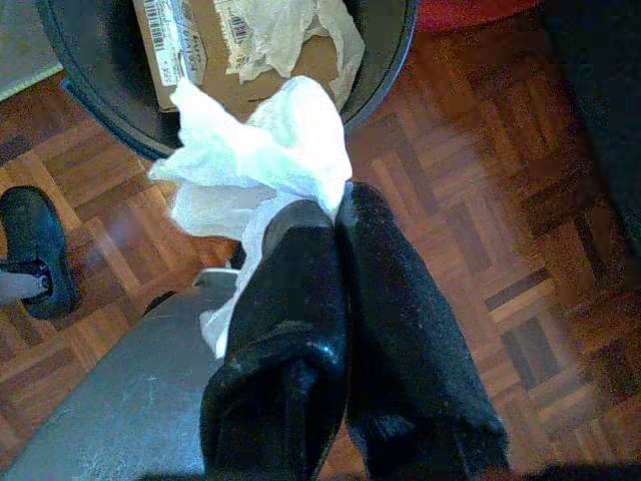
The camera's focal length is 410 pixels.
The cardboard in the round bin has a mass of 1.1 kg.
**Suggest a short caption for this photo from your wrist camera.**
Gripper holding white tissue over a bin

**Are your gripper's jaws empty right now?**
No, they are pinching a crumpled white sheet.

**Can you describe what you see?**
My dark gripper holds a crumpled white tissue-like sheet near a dark round bin containing cardboard and more white material, with a parquet floor below and a dark shoe at the left.

**What's the distance from my viewpoint to the crumpled white tissue at <265, 151>? (in centimeters) Use a full sentence.**
The crumpled white tissue at <265, 151> has a depth from the camera of 8.7 centimetres.

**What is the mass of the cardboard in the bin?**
1.1 kg

